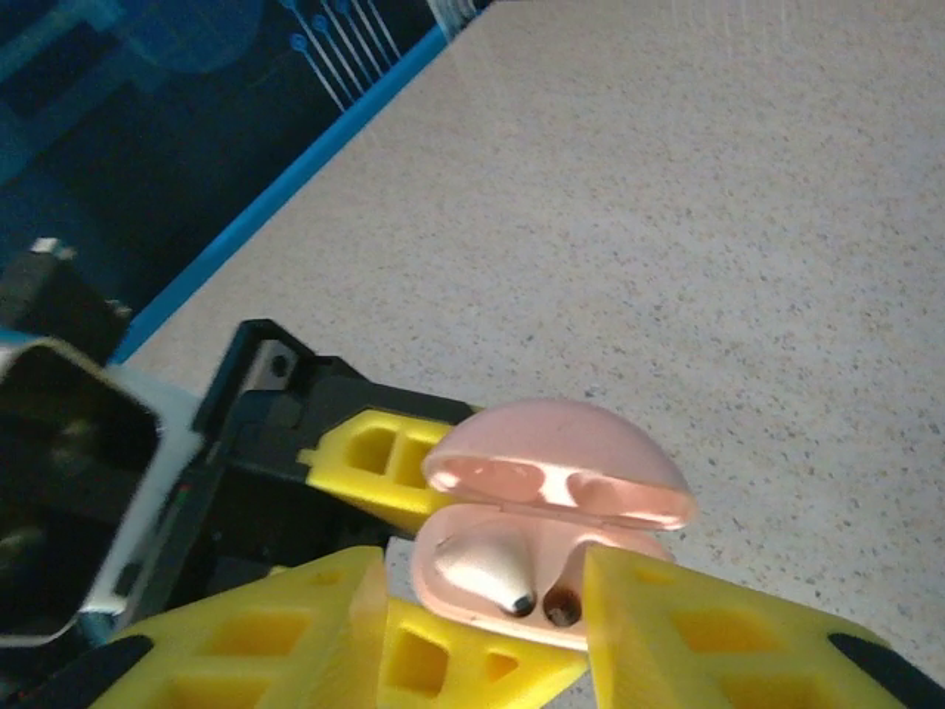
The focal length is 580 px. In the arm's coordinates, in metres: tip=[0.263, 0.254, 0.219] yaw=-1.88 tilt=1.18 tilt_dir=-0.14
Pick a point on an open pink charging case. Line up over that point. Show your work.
Open pink charging case: at (551, 486)
Spot straight below the gripper: (496, 586)
Offset right in the picture ≈ 0.011 m
Offset up in the picture ≈ 0.015 m
Picture right, in the arm's axes = (cos(yaw), sin(yaw)) = (cos(-1.88), sin(-1.88)) = (-0.304, -0.953)
Picture up, in the arm's axes = (-sin(yaw), cos(yaw)) = (0.953, -0.304)
Move = offset right × picture right + offset up × picture up = 0.011 × (-0.304, -0.953) + 0.015 × (0.953, -0.304) = (0.011, -0.015) m
Target = tip + move = (0.263, 0.254) + (0.011, -0.015) = (0.274, 0.239) m
Length of the move = √(0.011² + (-0.015)²) = 0.019 m
Lined up before the move (within 0.02 m)? 0.019 < 0.02, so yes
